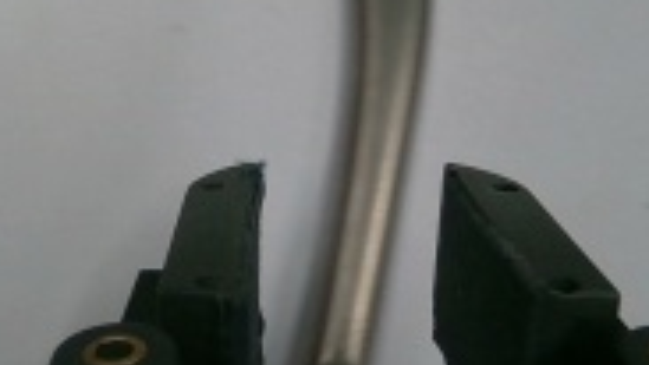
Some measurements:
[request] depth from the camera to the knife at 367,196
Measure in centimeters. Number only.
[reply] 15.1
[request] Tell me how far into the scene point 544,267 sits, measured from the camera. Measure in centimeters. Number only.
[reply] 7.8
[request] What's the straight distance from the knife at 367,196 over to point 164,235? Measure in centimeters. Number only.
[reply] 4.0
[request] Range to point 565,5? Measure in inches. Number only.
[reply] 7.3
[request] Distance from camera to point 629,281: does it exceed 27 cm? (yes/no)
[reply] No
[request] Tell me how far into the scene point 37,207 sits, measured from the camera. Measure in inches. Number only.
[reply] 5.5
